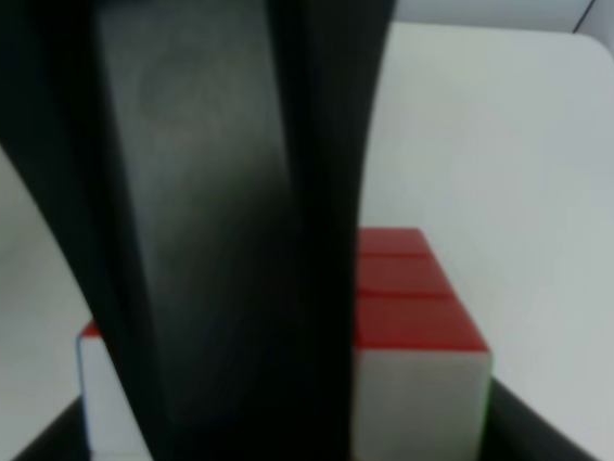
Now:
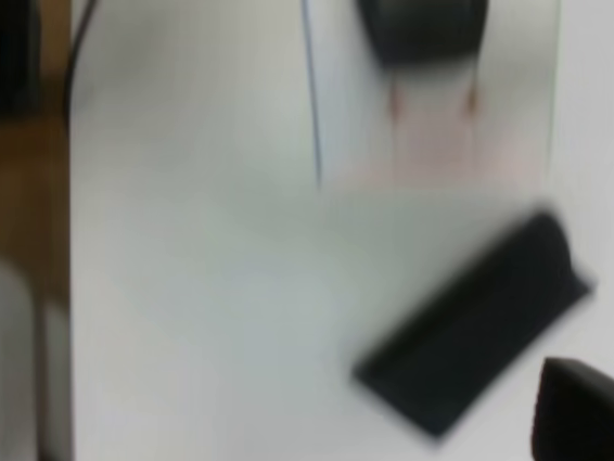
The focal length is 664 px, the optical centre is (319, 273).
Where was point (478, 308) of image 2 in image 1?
out of view
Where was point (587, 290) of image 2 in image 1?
out of view
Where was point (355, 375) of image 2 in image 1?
out of view
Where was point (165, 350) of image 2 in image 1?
out of view
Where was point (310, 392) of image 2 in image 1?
out of view
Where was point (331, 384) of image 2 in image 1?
out of view
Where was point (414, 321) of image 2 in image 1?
out of view
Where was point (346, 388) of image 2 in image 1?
out of view
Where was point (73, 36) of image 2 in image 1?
out of view
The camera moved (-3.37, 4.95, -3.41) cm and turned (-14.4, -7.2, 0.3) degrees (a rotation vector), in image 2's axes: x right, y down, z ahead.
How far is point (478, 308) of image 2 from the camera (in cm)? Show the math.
Match in image 1: out of view, so can't triangulate
Depth by eye: about 42.0 cm
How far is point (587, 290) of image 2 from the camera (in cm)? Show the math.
Match in image 1: out of view, so can't triangulate
Depth by eye: about 44.3 cm
